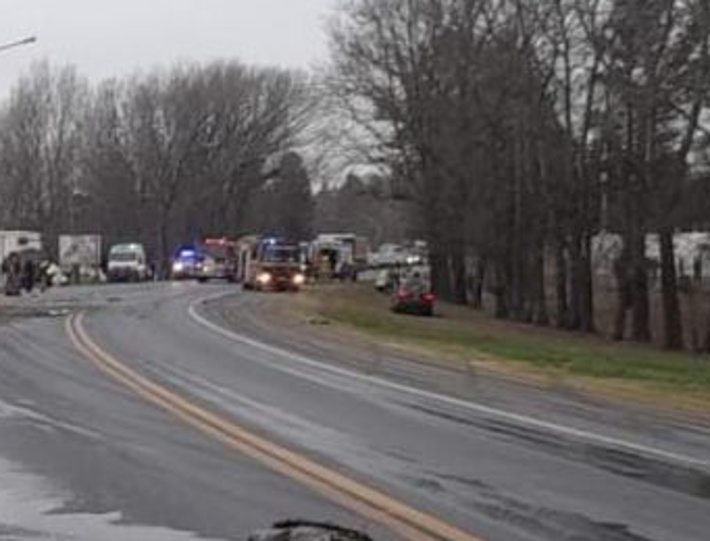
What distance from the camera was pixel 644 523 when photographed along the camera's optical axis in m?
10.4

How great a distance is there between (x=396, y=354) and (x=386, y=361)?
7.08ft

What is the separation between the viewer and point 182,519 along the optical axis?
10357mm

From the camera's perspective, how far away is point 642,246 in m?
54.6

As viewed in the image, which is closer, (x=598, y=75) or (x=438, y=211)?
(x=598, y=75)

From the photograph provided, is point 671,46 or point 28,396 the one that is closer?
point 28,396

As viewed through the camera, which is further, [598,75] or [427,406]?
[598,75]

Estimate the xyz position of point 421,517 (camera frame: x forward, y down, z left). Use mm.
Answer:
(10272, 1615, -436)

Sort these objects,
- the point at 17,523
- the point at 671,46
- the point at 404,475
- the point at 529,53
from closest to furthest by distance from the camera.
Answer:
the point at 17,523 → the point at 404,475 → the point at 671,46 → the point at 529,53

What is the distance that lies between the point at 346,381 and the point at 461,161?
43.6m

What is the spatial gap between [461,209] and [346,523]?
5673cm

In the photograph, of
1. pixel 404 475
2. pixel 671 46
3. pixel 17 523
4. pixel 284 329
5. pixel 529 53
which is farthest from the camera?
pixel 529 53

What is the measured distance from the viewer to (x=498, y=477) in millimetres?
12485

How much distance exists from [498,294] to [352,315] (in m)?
31.0

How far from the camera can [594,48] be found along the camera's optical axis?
179ft

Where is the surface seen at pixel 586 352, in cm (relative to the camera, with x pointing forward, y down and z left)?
(3185, 166, -459)

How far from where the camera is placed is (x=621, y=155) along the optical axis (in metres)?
54.4

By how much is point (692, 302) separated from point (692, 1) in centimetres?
1551

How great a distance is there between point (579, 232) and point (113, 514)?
52.2m

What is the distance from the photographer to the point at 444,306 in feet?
242

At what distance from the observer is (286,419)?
55.2 feet

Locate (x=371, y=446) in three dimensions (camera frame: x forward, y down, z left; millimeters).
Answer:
(14474, 1624, -154)

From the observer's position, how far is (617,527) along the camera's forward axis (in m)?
10.2
